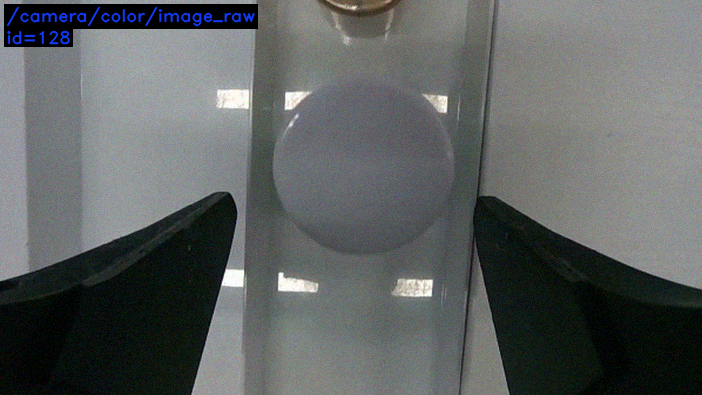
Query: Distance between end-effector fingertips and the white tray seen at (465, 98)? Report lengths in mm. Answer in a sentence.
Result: The Euclidean distance from the gripper fingertips to the white tray seen at (465, 98) is 72 mm.
